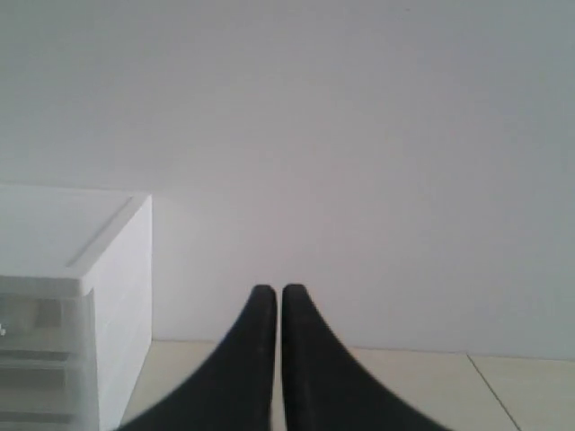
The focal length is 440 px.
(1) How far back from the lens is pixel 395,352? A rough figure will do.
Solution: 711 mm
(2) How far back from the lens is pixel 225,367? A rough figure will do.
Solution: 76 mm
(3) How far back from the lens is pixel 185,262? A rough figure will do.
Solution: 645 mm
